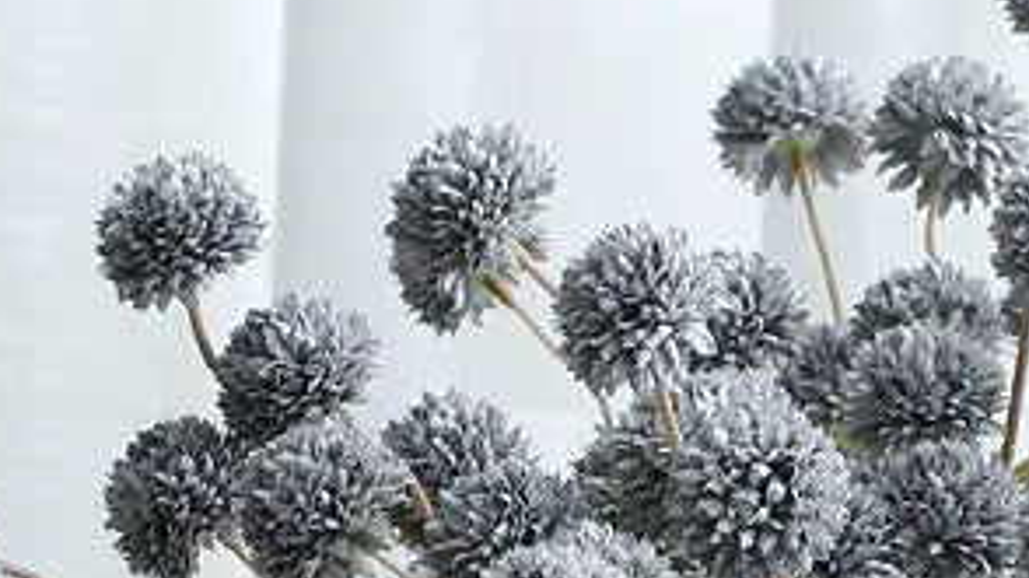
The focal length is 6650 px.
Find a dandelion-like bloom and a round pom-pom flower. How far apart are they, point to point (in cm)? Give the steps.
Dandelion-like bloom: pixel (750, 485), depth ~ 141.4 cm
Round pom-pom flower: pixel (467, 222), depth ~ 147.8 cm
Gap across the image ~ 9.2 cm
Depth gap = 147.8 - 141.4 = 6.4 cm
Distance = sqrt(gap across the image**2 + depth gap**2) = sqrt(9.2**2 + 6.4**2) = 11.2 cm
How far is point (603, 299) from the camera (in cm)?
146.4
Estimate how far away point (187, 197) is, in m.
1.479
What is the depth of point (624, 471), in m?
1.441
